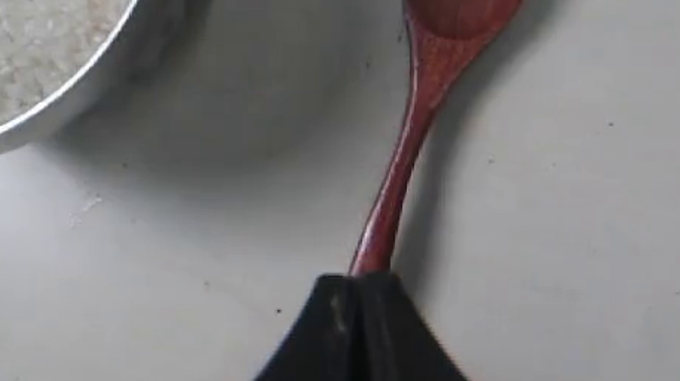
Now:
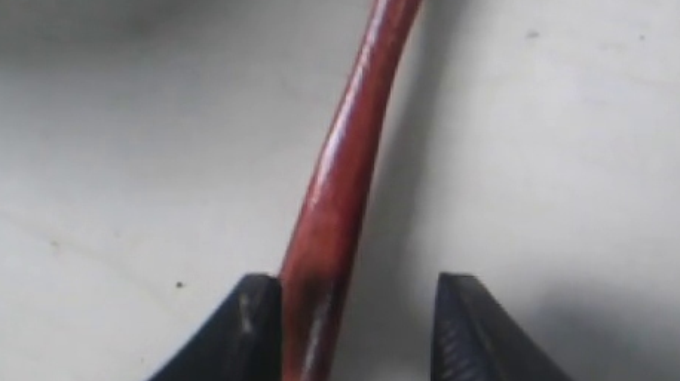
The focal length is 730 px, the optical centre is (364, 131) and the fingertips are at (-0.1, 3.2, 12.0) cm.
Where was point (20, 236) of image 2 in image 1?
[189, 279]
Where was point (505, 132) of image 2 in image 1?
[475, 220]
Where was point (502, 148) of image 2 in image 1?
[473, 231]
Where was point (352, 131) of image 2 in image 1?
[384, 211]
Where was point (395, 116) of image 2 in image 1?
[411, 210]
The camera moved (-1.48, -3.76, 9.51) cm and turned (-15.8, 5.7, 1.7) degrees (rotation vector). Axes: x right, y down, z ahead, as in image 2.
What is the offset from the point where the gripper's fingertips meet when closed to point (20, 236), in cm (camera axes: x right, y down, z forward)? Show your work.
Same point in image 1: (189, 279)
Lens distortion: small
Corrected for the turn = (189, 279) rotated by (15.8, -5.7, -1.7) degrees = (115, 83)
Parallax in y = 83 − 236 = -153 px
Pixels from centre = 83 − 131 = -48 px
Depth = (focal length × move down − pixels from centre × move ahead) / parallax = (730 × (-3.76) − (-48) × 9.51) / (-153) = (-2744.8 − (-456.48)) / (-153) = -2288.32 / (-153) = 15.0 cm
Right of the camera = (x − centre x) × depth / focal length = (20 − 364) × 15.0 / 730 = -7.1 cm
Down from the camera = (y − centre y) × depth / focal length = (236 − 131) × 15.0 / 730 = 2.2 cm
From the fingertips = (right, down, depth) − fingertips = (-7.1, 2.2, 15.0) − (-0.1, 3.2, 12.0) = (-7.0, -1.0, 3.0) cm
Between the fingers? no
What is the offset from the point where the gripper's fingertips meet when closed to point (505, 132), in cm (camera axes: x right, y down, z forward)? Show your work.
Same point in image 1: (475, 220)
Lens distortion: small
Corrected for the turn = (475, 220) rotated by (15.8, -5.7, -1.7) degrees = (401, 15)
Parallax in y = 15 − 132 = -117 px
Pixels from centre = 15 − 131 = -116 px
Depth = (focal length × move down − pixels from centre × move ahead) / parallax = (730 × (-3.76) − (-116) × 9.51) / (-117) = (-2744.8 − (-1103.16)) / (-117) = -1641.64 / (-117) = 14.0 cm
Right of the camera = (x − centre x) × depth / focal length = (505 − 364) × 14.0 / 730 = 2.7 cm
Down from the camera = (y − centre y) × depth / focal length = (132 − 131) × 14.0 / 730 = 0.0 cm
From the fingertips = (right, down, depth) − fingertips = (2.7, 0.0, 14.0) − (-0.1, 3.2, 12.0) = (2.8, -3.2, 2.0) cm
Between the fingers? no
